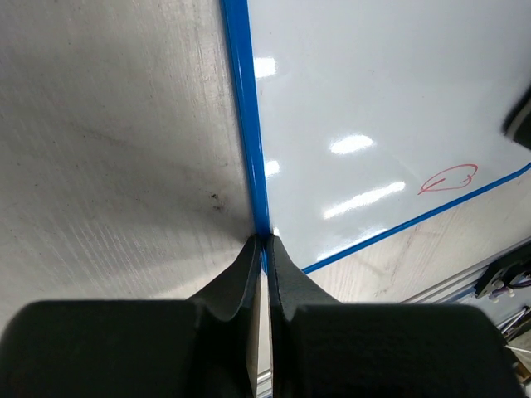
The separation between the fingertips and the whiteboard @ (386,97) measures 8.2 centimeters.
